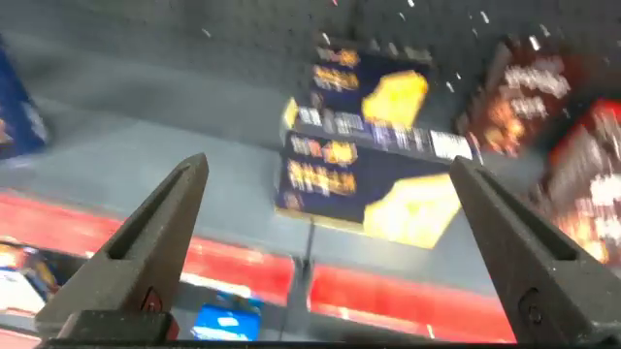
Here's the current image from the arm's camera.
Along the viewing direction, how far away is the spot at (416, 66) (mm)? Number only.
437
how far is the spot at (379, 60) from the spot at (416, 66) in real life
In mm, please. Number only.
55
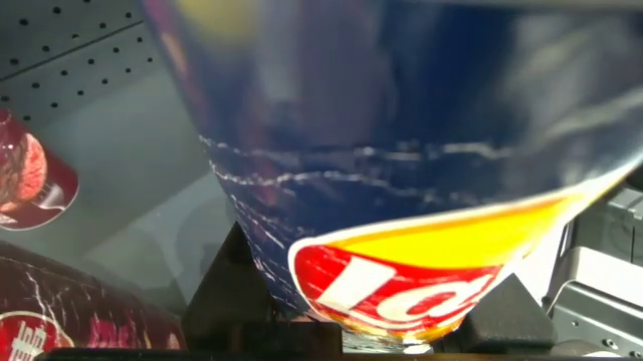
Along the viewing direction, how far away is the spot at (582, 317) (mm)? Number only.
390
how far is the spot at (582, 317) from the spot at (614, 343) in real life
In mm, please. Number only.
39
